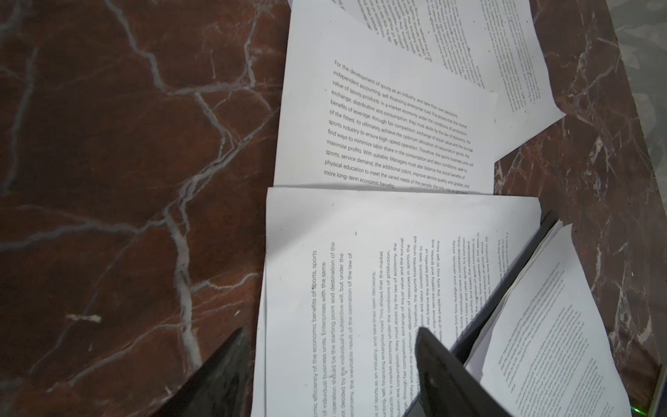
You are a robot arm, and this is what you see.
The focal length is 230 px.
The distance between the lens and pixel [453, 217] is 20 cm.
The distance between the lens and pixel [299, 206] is 15 cm.
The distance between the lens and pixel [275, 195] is 14 cm.
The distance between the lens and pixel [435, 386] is 8 cm.
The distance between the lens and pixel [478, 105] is 22 cm.
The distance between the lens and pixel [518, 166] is 25 cm.
